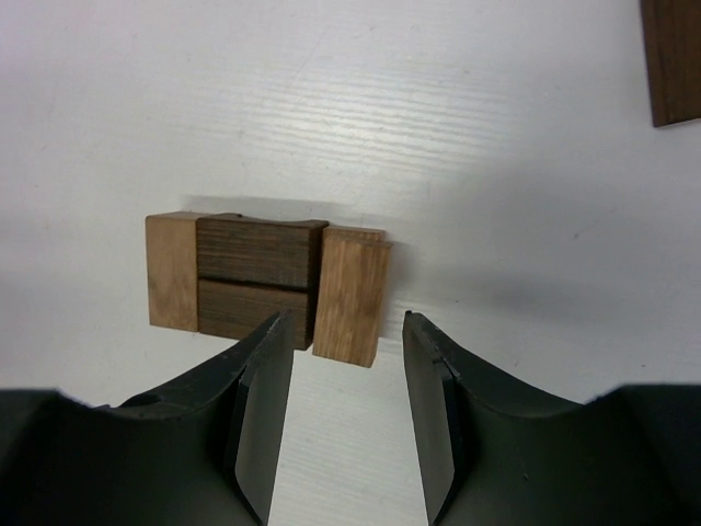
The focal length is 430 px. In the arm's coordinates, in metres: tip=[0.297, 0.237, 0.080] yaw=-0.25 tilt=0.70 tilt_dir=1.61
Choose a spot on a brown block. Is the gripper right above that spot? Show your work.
Brown block: pixel (171, 246)
Spot straight below the gripper: (374, 286)
Gap right in the image: about -0.103 m
Gap up in the image: about 0.016 m
Image right, in the arm's axes = (cos(yaw), sin(yaw)) = (cos(-0.25), sin(-0.25)) = (0.969, -0.247)
Image up, in the arm's axes = (-sin(yaw), cos(yaw)) = (0.247, 0.969)
Move = gap right * image right + gap up * image up = -0.103 * (0.969, -0.247) + 0.016 * (0.247, 0.969) = (-0.096, 0.041) m
Goal = tip + move = (0.297, 0.237) + (-0.096, 0.041) = (0.201, 0.278) m
Distance to move = sqrt((-0.096)^2 + 0.041^2) = 0.104 m
Lined up (within 0.02 m)? 0.104 >= 0.02, so no
